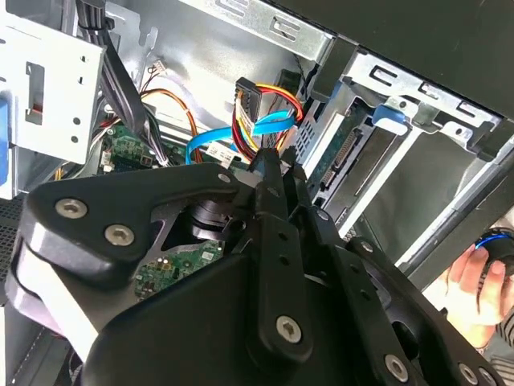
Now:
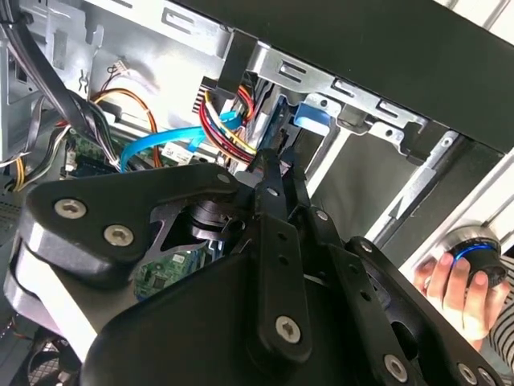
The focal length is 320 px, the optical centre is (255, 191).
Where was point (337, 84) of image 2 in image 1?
[424, 87]
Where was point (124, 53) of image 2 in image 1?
[163, 53]
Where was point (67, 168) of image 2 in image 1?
[106, 169]
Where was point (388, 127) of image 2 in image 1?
[459, 126]
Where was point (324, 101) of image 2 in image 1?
[403, 103]
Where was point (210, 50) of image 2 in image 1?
[312, 55]
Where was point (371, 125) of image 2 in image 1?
[439, 125]
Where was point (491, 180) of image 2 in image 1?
hidden
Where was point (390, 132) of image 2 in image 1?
[460, 130]
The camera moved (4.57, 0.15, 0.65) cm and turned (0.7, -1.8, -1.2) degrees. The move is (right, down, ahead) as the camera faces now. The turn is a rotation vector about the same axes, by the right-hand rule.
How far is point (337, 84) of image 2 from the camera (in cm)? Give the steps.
Match in image 1: (424, 87)
Lens distortion: small
Without the rotation = (424, 87) rotated by (-0.7, 1.8, 1.2) degrees = (439, 93)
Parallax in x = 439 − 337 = 102 px
Pixels from centre = 439 − 255 = 184 px
Depth = (focal length × move right − pixels from centre × move ahead) ÷ parallax = (320 × 4.57 − 184 × 0.65) ÷ 102 = (1462.4 − 119.6) ÷ 102 = 1342.8 ÷ 102 = 13.2 cm
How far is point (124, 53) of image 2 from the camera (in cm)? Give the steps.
Match in image 1: (163, 53)
Lens distortion: small
Without the rotation = (163, 53) rotated by (-0.7, 1.8, 1.2) degrees = (177, 57)
Parallax in x = 177 − 124 = 53 px
Pixels from centre = 177 − 255 = -78 px
Depth = (focal length × move right − pixels from centre × move ahead) ÷ parallax = (320 × 4.57 − (-78) × 0.65) ÷ 53 = (1462.4 − (-50.7)) ÷ 53 = 1513.1 ÷ 53 = 28.5 cm
